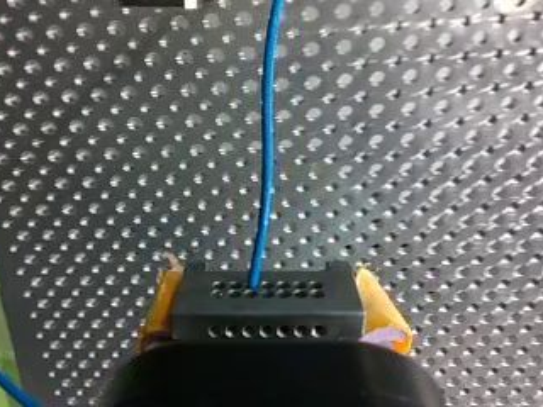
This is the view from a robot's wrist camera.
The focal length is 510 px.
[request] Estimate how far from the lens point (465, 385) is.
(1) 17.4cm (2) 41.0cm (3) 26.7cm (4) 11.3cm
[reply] 2
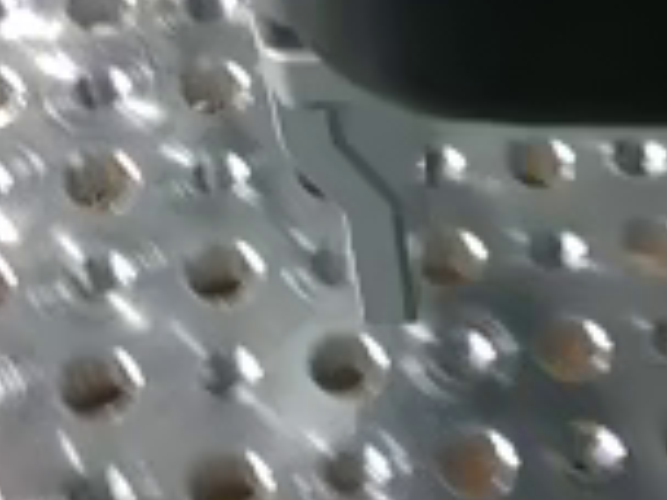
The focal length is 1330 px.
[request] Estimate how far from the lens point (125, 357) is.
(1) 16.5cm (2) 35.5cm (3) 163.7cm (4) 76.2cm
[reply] 1
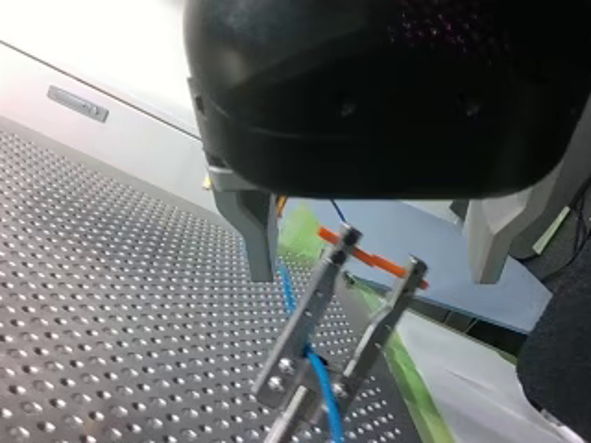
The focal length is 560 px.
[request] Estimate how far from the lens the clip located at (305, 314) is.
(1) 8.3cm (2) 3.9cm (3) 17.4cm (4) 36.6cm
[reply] 3
